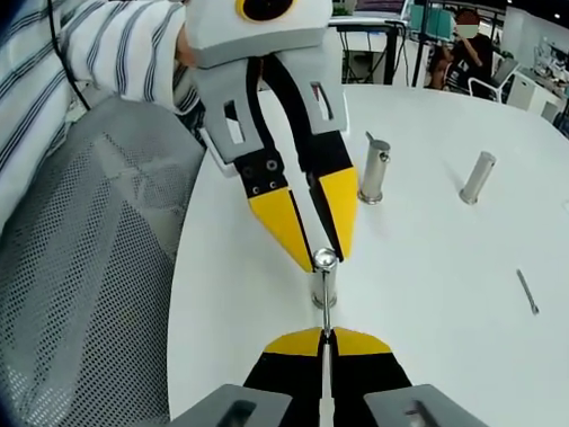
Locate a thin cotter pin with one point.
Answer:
[326, 307]

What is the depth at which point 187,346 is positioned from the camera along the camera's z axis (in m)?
0.155

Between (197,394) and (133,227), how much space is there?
0.184 meters

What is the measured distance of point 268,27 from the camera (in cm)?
9.2

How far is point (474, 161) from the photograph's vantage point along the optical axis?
0.269 m

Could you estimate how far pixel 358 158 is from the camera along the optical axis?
0.287m

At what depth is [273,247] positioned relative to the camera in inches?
8.27

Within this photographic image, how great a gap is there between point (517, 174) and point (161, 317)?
0.541 metres

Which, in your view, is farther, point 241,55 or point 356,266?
point 356,266

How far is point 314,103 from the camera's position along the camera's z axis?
0.119 metres

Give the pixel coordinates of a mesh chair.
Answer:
(87, 265)

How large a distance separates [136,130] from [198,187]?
0.390 feet

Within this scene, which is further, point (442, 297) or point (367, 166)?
point (367, 166)

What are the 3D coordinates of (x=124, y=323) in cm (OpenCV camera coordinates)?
(-15.8, 10.1, 17.3)

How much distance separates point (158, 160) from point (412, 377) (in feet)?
1.152

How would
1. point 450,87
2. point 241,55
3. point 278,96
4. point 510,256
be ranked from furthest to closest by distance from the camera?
point 450,87, point 510,256, point 278,96, point 241,55

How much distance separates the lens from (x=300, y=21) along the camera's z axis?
93 millimetres

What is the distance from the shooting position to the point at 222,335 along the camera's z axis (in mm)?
160

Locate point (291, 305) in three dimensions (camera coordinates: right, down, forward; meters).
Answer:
(0.004, 0.070, 0.171)
